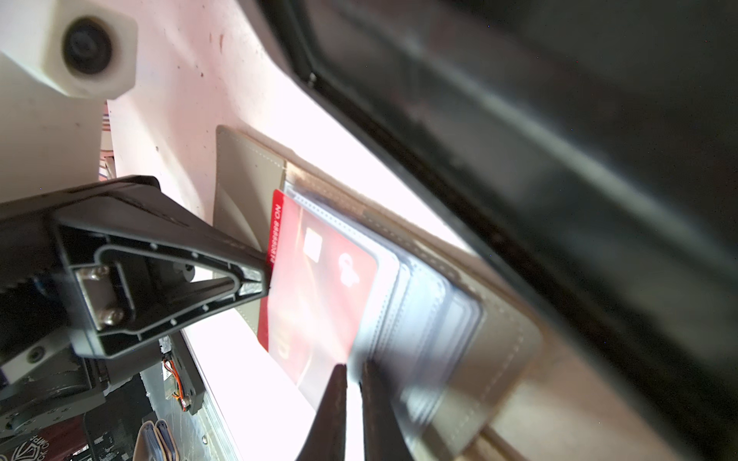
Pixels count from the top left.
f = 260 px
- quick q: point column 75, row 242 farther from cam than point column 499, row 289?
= yes
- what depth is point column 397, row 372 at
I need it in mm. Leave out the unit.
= 85
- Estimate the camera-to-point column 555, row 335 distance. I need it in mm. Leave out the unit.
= 61
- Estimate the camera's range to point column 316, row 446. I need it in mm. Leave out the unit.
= 60
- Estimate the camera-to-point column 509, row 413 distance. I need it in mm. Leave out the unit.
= 71
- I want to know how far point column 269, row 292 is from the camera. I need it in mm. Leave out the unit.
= 126
